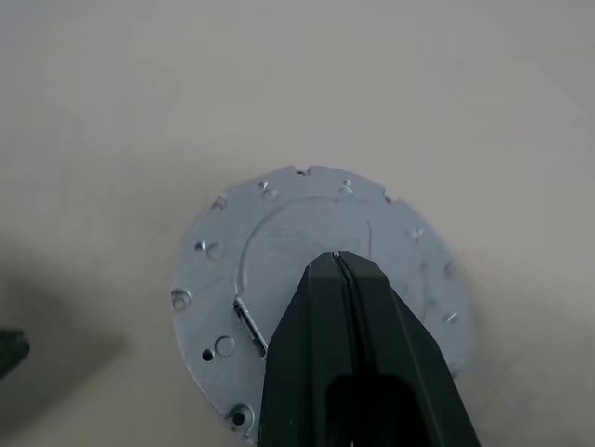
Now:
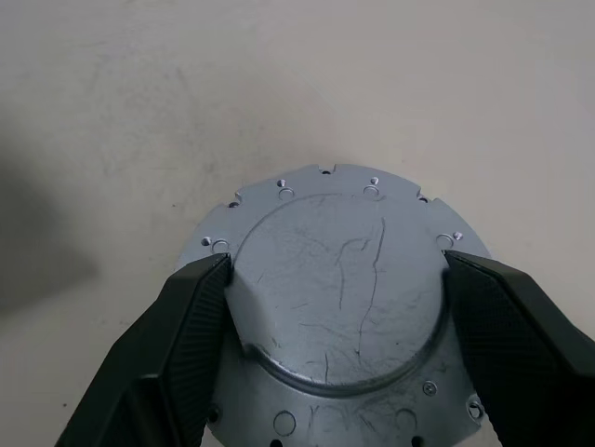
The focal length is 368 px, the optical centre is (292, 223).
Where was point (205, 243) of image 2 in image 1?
moved
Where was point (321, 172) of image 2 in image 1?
moved
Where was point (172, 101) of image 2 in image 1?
[143, 190]
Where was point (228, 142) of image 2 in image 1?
[201, 211]
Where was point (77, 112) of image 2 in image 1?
[62, 223]
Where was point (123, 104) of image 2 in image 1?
[101, 205]
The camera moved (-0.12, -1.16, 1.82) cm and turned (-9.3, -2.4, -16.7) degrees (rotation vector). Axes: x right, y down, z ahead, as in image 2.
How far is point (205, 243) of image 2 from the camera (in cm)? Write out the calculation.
Match in image 1: it moved, so can't triangulate
Depth ≈ 10.2 cm
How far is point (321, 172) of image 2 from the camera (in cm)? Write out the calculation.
Match in image 1: it moved, so can't triangulate
Depth ≈ 11.5 cm
